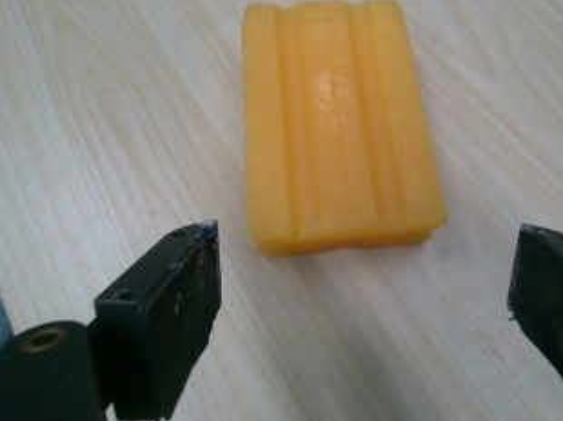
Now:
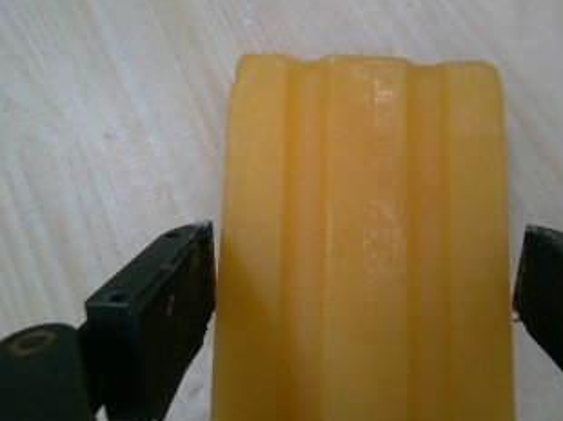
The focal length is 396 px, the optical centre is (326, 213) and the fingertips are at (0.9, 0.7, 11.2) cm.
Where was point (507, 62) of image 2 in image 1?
[409, 13]
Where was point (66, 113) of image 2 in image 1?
[124, 68]
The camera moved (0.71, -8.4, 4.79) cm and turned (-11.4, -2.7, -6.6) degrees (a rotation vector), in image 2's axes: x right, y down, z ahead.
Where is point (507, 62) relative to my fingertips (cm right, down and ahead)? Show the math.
Same point in image 1: (409, 13)
Lens distortion: small
With the camera's turn undone = (409, 13) rotated by (11.4, 2.7, 6.6) degrees = (472, -88)
Shift in y = -88 - 62 = -150 px
Pixels from centre = -88 - 213 = -301 px
Depth = (focal length * move down - pixels from centre * move ahead) / shift = (396 * (-8.4) - (-301) * 4.79) / (-150) = (-3326.4 - (-1441.79)) / (-150) = -1884.61 / (-150) = 12.6 cm
Right of the camera = (x - centre x) * depth / focal length = (507 - 326) * 12.6 / 396 = 5.8 cm
Down from the camera = (y - centre y) * depth / focal length = (62 - 213) * 12.6 / 396 = -4.8 cm
From the fingertips = (right, down, depth) - fingertips = (5.8, -4.8, 12.6) - (0.9, 0.7, 11.2) = (4.9, -5.5, 1.4) cm
Between the fingers? no
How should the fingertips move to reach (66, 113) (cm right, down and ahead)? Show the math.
Same point in image 1: (124, 68)
Lens distortion: small
With the camera's turn undone = (124, 68) rotated by (11.4, 2.7, 6.6) degrees = (151, -49)
Shift in y = -49 - 113 = -162 px
Pixels from centre = -49 - 213 = -262 px
Depth = (focal length * move down - pixels from centre * move ahead) / shift = (396 * (-8.4) - (-262) * 4.79) / (-162) = (-3326.4 - (-1254.98)) / (-162) = -2071.42 / (-162) = 12.8 cm
Right of the camera = (x - centre x) * depth / focal length = (66 - 326) * 12.8 / 396 = -8.4 cm
Down from the camera = (y - centre y) * depth / focal length = (113 - 213) * 12.8 / 396 = -3.2 cm
From the fingertips = (right, down, depth) - fingertips = (-8.4, -3.2, 12.8) - (0.9, 0.7, 11.2) = (-9.3, -3.9, 1.6) cm
Between the fingers? no
